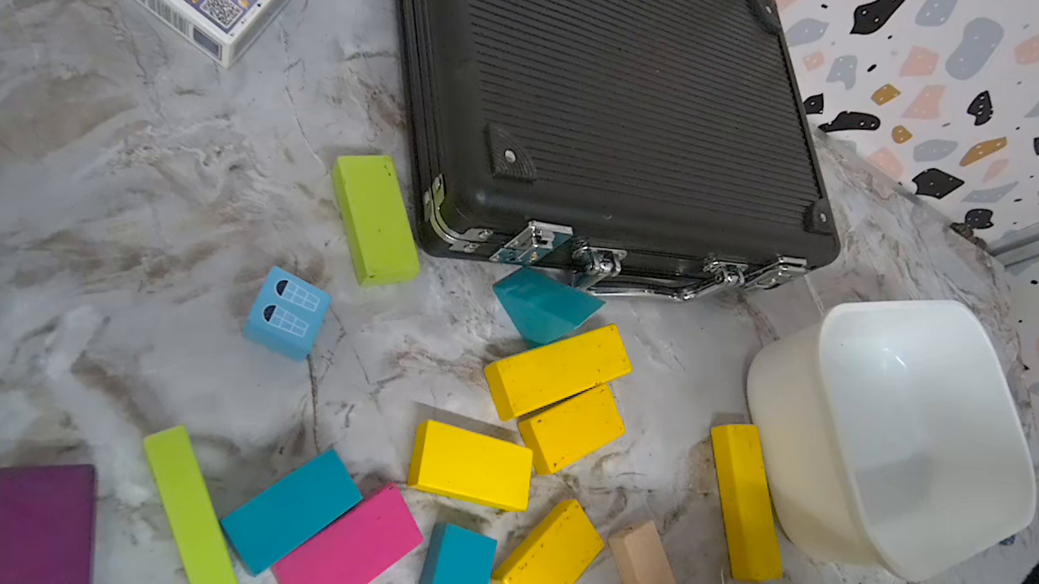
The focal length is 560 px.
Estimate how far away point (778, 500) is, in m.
0.36
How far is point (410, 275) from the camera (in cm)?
28.9
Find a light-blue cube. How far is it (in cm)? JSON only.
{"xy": [291, 306], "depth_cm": 24.7}
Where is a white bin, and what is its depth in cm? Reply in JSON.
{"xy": [878, 396], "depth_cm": 46.9}
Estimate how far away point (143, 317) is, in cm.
23.7
